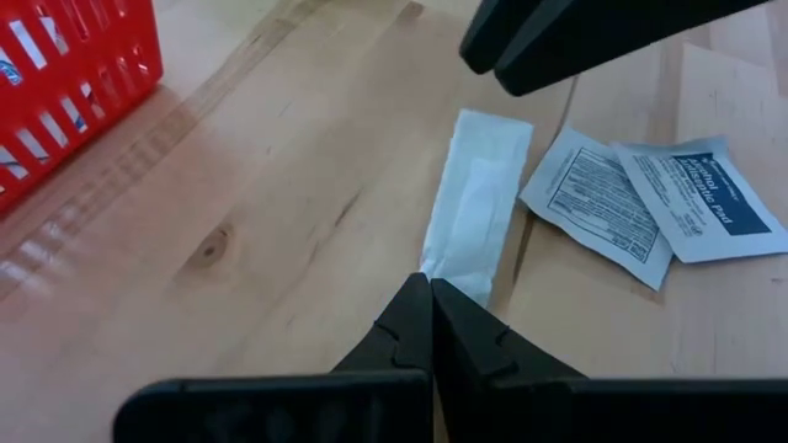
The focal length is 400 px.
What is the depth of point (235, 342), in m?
0.102
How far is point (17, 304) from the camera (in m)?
0.101
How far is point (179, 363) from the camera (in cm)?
9.8
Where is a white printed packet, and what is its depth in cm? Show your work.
Position in the image: (579, 195)
Edges: (542, 160), (667, 242)
Size in the image = √((667 - 542)² + (242 - 160)²) = 149 px
Physical size ≈ 4.9 cm
Depth = focal length · physical size / size in the image = 400 · 4.9 / 149 = 13.2 cm
